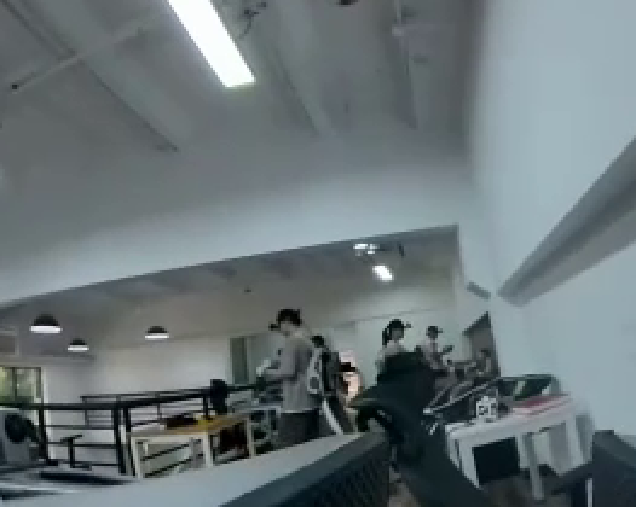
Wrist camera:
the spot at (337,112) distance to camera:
3.1 metres
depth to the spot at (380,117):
3.1 metres
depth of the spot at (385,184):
2.9 metres
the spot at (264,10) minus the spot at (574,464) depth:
1.0 metres
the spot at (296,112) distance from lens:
3.2 metres
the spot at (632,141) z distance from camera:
0.5 metres
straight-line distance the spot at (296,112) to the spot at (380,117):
0.7 metres
